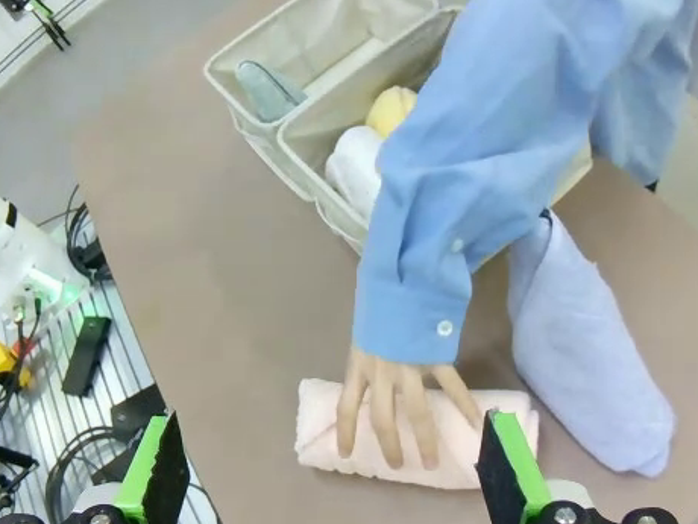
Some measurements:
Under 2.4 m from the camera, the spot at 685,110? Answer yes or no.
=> Yes
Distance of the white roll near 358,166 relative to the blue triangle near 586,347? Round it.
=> 0.32 m
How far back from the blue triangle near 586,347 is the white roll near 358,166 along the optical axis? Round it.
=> 0.20 m
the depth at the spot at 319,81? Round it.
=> 0.83 m
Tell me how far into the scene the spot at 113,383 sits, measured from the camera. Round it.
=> 0.85 m
